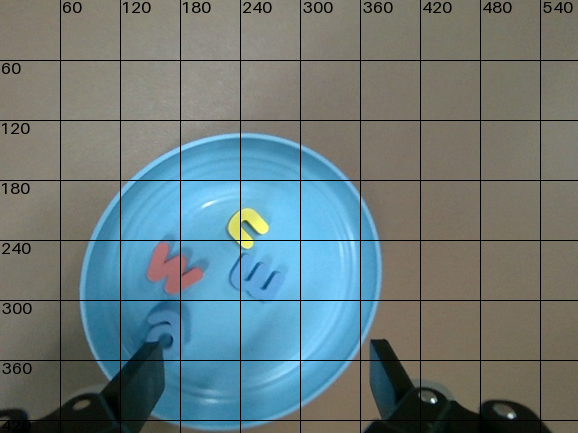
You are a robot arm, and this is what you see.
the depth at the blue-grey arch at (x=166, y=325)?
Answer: around 9.0 inches
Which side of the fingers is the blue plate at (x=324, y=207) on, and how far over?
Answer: right by 1.4 inches
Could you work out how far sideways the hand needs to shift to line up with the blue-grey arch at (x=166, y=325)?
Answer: left by 2.8 inches
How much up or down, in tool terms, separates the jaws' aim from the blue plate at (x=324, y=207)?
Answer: up by 2.2 inches
